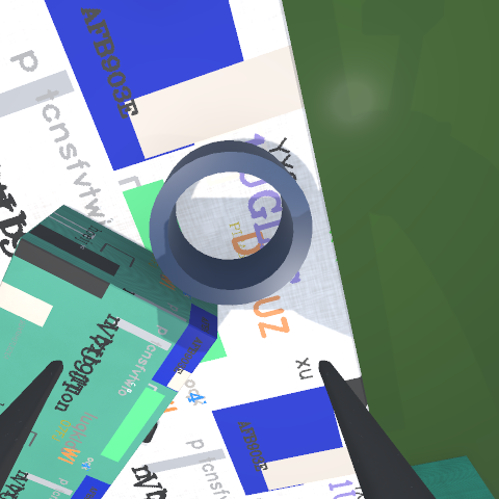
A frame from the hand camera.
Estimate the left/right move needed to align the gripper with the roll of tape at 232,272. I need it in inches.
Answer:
0.8 inches right
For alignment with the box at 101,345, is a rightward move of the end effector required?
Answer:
No
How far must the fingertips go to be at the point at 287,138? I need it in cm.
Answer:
About 17.6 centimeters
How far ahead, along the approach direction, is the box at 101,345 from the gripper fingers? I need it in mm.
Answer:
About 88 millimeters
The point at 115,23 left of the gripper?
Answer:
Yes
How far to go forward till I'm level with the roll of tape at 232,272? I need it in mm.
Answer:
About 131 millimeters
